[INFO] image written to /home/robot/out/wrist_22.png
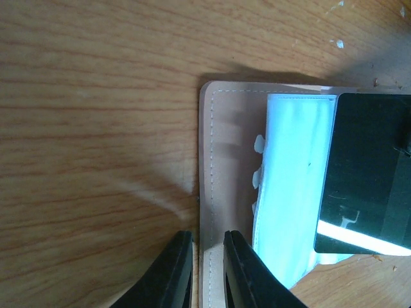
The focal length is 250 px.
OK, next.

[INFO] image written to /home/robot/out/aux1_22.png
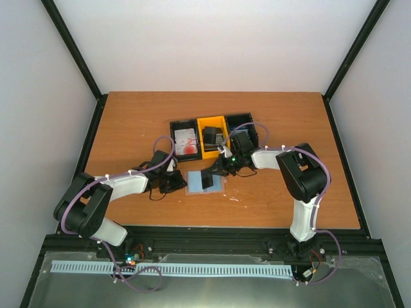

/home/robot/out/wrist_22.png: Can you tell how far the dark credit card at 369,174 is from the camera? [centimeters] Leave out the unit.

12.5

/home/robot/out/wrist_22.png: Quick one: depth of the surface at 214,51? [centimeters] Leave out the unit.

8.8

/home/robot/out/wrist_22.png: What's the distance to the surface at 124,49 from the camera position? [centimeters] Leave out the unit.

7.2

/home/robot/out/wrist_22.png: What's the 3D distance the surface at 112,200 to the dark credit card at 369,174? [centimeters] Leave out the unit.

12.1

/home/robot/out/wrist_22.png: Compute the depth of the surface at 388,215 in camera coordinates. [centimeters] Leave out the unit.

13.0

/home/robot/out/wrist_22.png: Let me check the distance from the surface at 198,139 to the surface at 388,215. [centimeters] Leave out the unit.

11.2

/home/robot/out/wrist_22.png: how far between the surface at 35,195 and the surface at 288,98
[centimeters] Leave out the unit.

9.5

